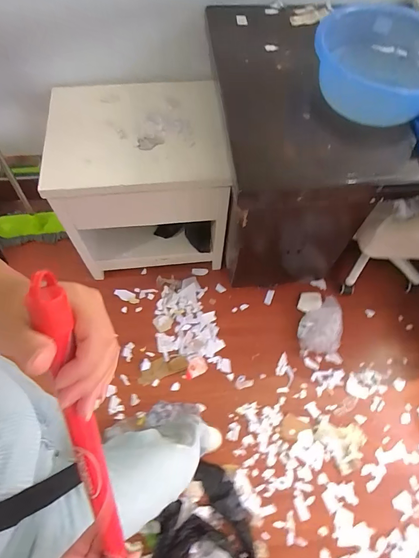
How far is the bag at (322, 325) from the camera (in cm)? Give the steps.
Edge pixels: (326, 296), (326, 355)
Actual size ≈ 23.2 cm
Apparent size = 355 − 296 = 59 px
Focal length ≈ 340 px
Distance from the camera = focal length × actual size ÷ apparent size = 340 × 23.2 ÷ 59 = 133.7 cm
